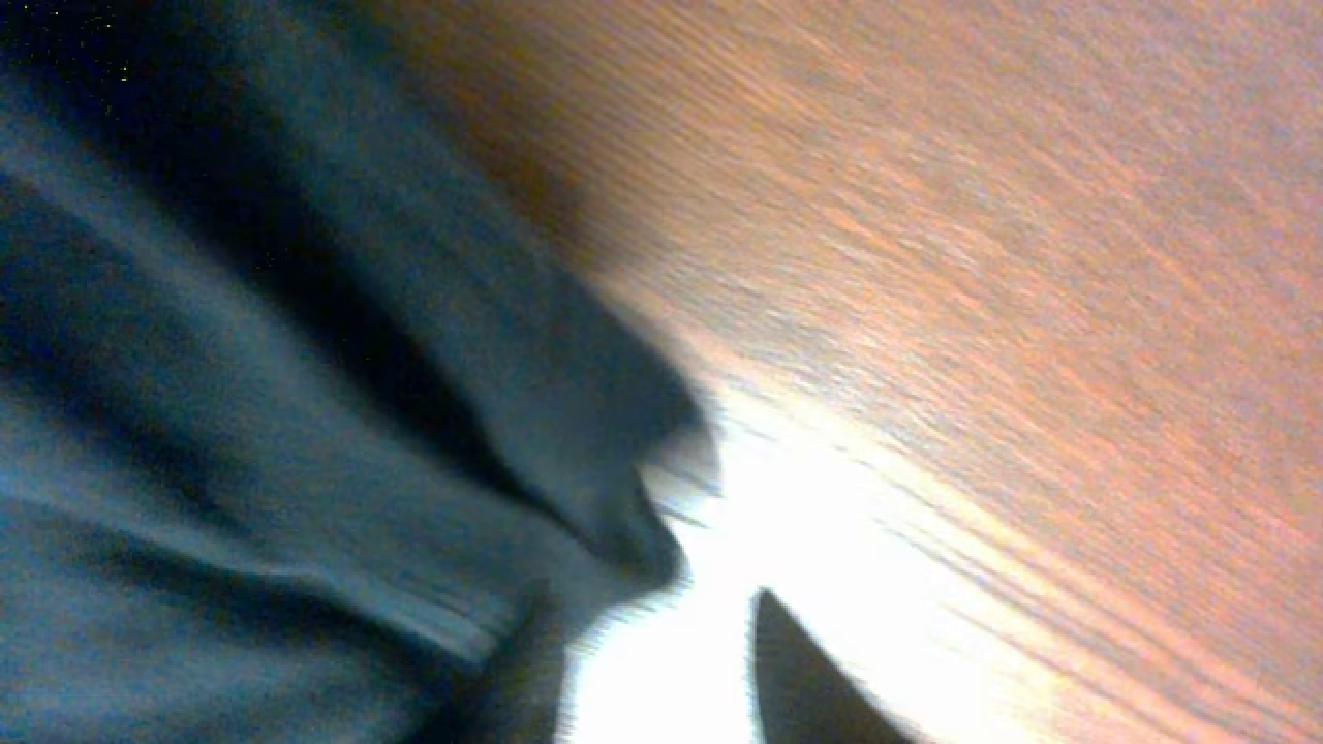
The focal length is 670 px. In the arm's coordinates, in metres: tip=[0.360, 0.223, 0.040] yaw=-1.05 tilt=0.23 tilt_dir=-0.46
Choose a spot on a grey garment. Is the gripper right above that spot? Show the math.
Grey garment: at (337, 412)
Going straight down, the gripper lands at: (612, 470)
Error right in the picture ~ -0.050 m
Error up in the picture ~ 0.017 m
Picture right, in the arm's axes = (cos(yaw), sin(yaw)) = (cos(-1.05), sin(-1.05)) = (0.498, -0.867)
Picture up, in the arm's axes = (-sin(yaw), cos(yaw)) = (0.867, 0.498)
Move = error right * picture right + error up * picture up = -0.050 * (0.498, -0.867) + 0.017 * (0.867, 0.498) = (-0.010, 0.052) m
Goal = tip + move = (0.360, 0.223) + (-0.010, 0.052) = (0.350, 0.275) m
Length of the move = sqrt((-0.010)**2 + 0.052**2) = 0.053 m
Lined up (within 0.02 m)? 0.053 >= 0.02, so no
